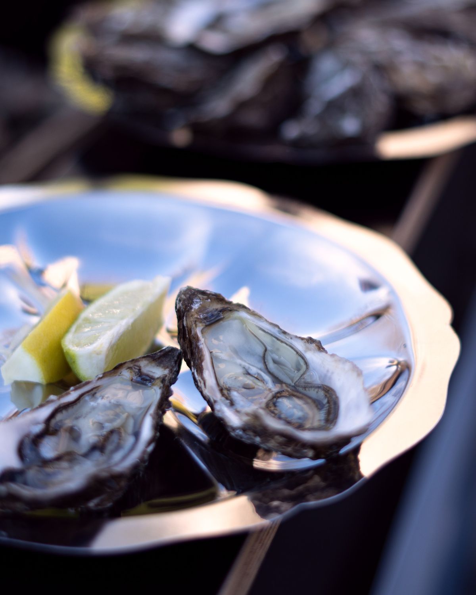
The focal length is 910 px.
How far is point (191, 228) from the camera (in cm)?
46.0
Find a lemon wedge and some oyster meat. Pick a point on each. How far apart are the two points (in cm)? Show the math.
Lemon wedge: at (115, 327), depth ≈ 37.1 cm
Oyster meat: at (268, 378), depth ≈ 35.1 cm
Offset across the image ≈ 6.5 cm
Depth offset = 37.1 - 35.1 = 2.0 cm
Distance = √(offset across the image² + depth offset²) = √(6.5² + 2.0²) = 6.8 cm
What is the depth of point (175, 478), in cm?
32.4
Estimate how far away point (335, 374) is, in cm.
34.3
